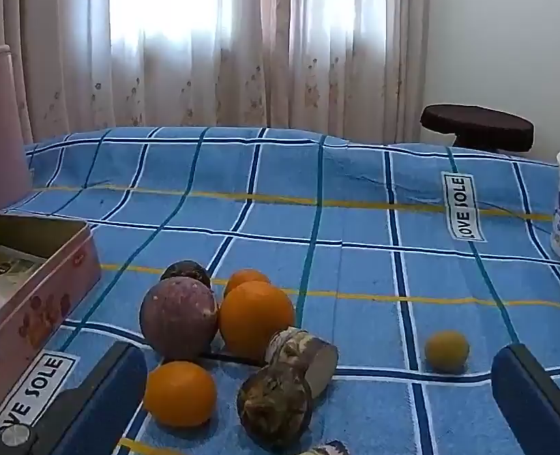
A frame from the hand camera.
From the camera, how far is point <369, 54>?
Approximately 2.013 m.
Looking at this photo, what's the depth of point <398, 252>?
It's roughly 0.361 m from the lens.
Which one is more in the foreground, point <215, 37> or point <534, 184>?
That's point <534, 184>.
